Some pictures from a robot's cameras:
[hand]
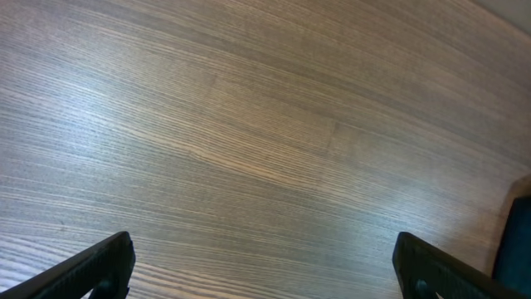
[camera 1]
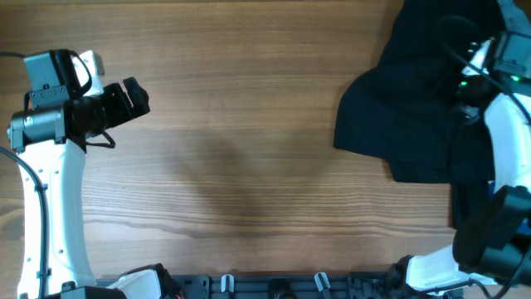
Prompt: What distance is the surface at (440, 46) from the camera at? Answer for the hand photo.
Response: The surface at (440, 46) lies at roughly 41.6 cm from the camera.

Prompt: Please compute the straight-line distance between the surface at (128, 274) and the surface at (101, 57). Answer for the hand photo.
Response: A string stretched from the surface at (128, 274) to the surface at (101, 57) would measure 27.3 cm.

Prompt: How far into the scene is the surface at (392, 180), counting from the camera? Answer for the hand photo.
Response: The surface at (392, 180) lies at roughly 37.4 cm from the camera.

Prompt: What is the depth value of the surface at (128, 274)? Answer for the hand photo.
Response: Looking through the camera, the surface at (128, 274) is about 9.3 cm away.

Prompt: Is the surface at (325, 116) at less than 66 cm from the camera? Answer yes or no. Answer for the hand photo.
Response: Yes

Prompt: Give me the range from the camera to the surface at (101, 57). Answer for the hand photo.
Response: The surface at (101, 57) sits 28.7 cm from the camera.

